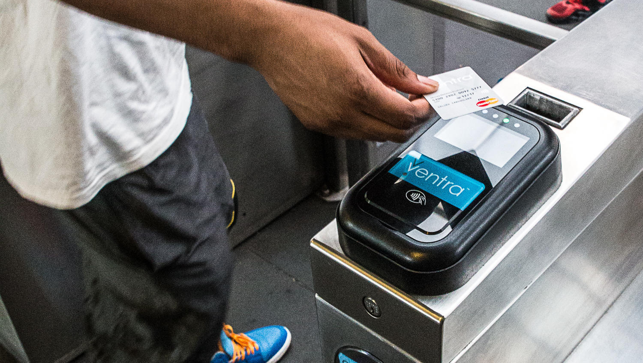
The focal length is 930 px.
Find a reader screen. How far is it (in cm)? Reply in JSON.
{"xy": [449, 170], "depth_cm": 92.0}
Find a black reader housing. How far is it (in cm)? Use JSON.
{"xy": [449, 198], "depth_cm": 88.6}
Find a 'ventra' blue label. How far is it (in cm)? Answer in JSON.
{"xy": [437, 180], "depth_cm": 90.9}
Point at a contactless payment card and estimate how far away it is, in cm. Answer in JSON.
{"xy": [461, 94], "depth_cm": 97.8}
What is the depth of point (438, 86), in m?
0.99
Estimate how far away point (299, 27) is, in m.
0.88
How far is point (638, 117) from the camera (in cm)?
100.2
